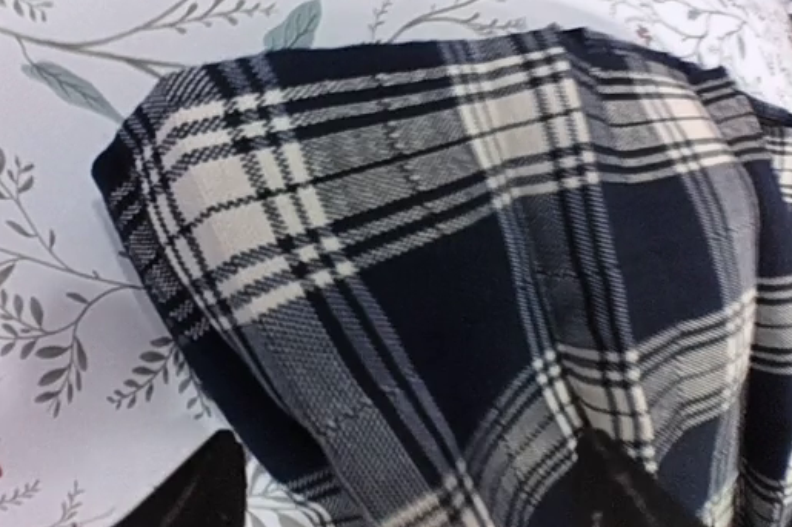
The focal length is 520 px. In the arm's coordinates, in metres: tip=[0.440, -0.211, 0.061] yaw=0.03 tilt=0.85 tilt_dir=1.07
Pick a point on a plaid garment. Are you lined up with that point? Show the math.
Plaid garment: pixel (403, 249)
Spot straight below the gripper: (394, 451)
Offset right in the picture ≈ 0.001 m
Offset up in the picture ≈ 0.042 m
Picture right, in the arm's axes = (cos(yaw), sin(yaw)) = (cos(0.03), sin(0.03)) = (1.000, 0.030)
Picture up, in the arm's axes = (-sin(yaw), cos(yaw)) = (-0.030, 1.000)
Move = offset right * picture right + offset up * picture up = 0.001 * (1.000, 0.030) + 0.042 * (-0.030, 1.000) = (0.000, 0.042) m
Target = tip + move = (0.440, -0.211) + (0.000, 0.042) = (0.440, -0.169) m
Length of the move = sqrt(0.000^2 + 0.042^2) = 0.042 m
Lined up (within 0.02 m)? 0.042 >= 0.02, so no
